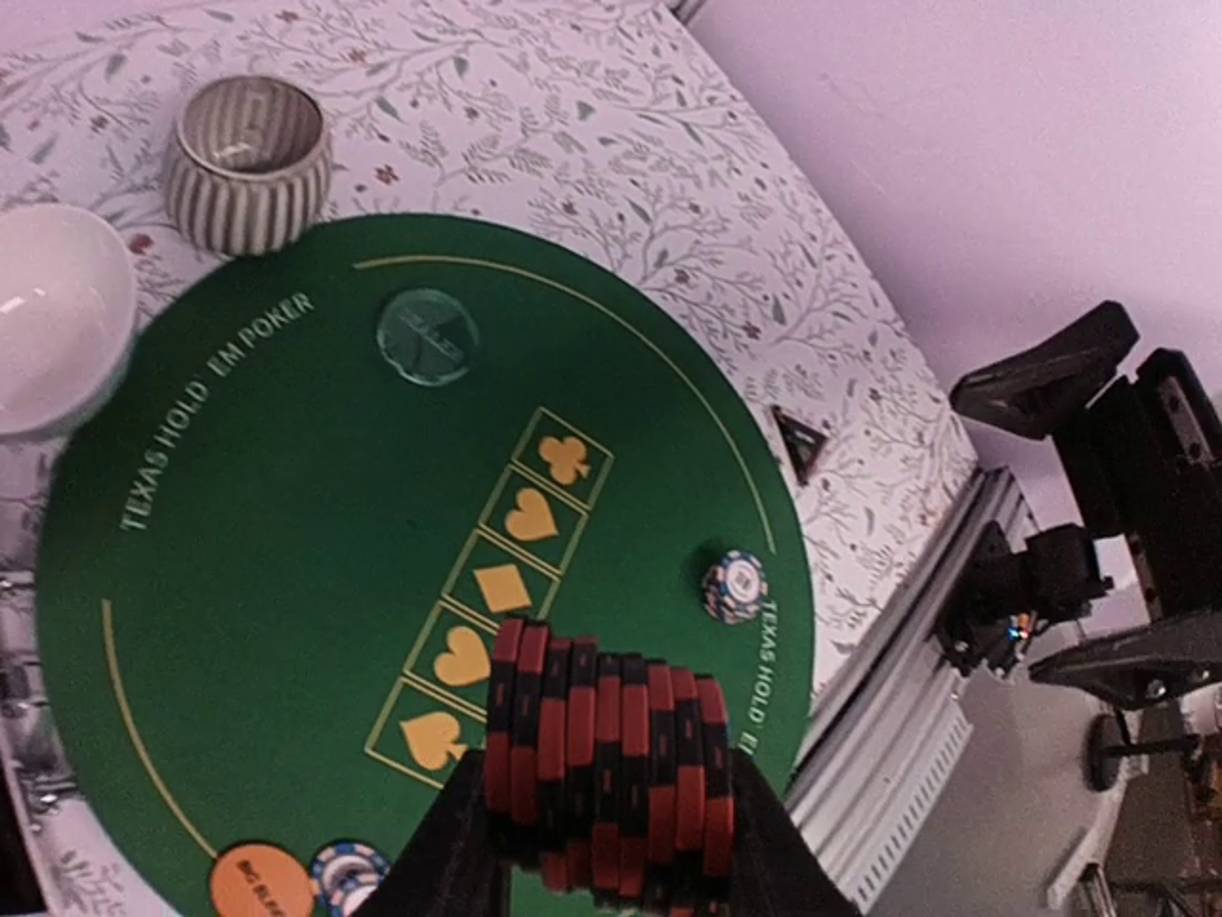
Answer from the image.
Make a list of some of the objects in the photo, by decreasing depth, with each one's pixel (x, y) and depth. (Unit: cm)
- black triangular object: [802, 444]; 51.0 cm
- blue white poker chip: [736, 589]; 39.6 cm
- ribbed gray cup: [249, 165]; 32.3 cm
- green poker mat: [279, 570]; 28.8 cm
- blue white poker chip: [337, 864]; 24.5 cm
- orange big blind button: [247, 879]; 22.2 cm

